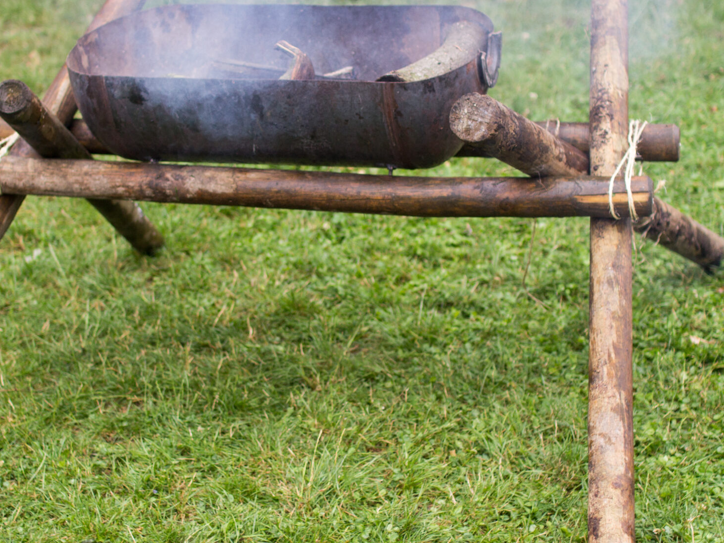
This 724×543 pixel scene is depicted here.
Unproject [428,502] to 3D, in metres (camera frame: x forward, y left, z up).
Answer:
(2.57, -0.19, -0.66)

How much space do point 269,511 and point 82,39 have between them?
1.47 metres

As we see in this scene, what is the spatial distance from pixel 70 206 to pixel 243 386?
1.55 meters

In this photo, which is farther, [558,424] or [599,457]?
[558,424]

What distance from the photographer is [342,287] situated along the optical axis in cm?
346

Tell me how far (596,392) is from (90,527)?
4.67 feet

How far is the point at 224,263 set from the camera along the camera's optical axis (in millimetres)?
3652

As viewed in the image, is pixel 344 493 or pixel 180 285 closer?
pixel 344 493

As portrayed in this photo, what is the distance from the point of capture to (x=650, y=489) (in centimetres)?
253

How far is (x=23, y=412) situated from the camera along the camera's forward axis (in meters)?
2.93

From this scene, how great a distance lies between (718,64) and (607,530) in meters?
3.51

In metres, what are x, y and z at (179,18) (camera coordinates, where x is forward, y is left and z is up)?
(2.87, 0.59, 0.82)

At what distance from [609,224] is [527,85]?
101 inches

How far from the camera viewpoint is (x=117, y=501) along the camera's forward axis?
2571 mm

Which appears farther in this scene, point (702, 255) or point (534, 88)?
point (534, 88)

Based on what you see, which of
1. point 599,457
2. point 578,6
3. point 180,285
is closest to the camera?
point 599,457

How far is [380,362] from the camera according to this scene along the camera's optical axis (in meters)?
3.09

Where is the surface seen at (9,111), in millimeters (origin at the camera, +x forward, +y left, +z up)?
(2360, 936, 425)

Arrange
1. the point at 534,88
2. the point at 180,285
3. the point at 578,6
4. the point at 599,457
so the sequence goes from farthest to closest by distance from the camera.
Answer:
the point at 578,6
the point at 534,88
the point at 180,285
the point at 599,457

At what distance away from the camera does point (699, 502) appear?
2.49 metres

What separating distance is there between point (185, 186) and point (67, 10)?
157 inches

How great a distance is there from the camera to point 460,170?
418 centimetres

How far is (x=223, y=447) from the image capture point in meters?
2.77
